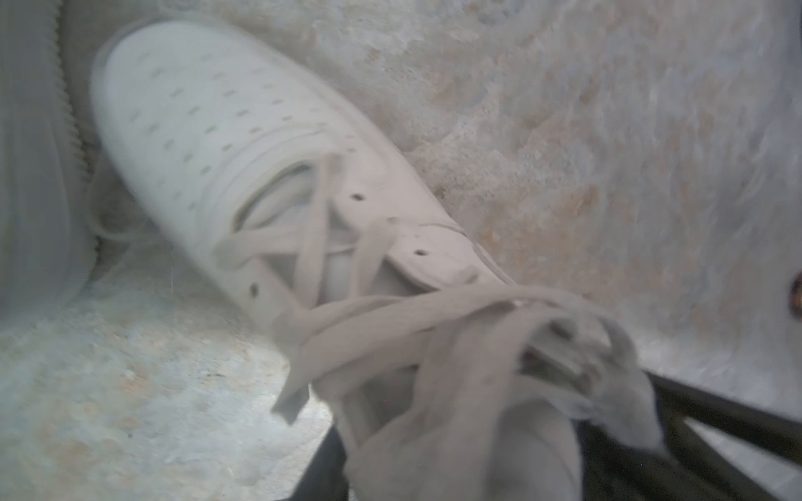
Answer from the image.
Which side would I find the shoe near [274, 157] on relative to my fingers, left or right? left
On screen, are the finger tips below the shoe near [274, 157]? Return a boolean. true
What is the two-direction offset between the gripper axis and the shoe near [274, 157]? 35 mm to the left, then 76 mm up
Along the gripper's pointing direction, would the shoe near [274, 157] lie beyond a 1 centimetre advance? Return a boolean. true
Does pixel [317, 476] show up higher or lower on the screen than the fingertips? lower
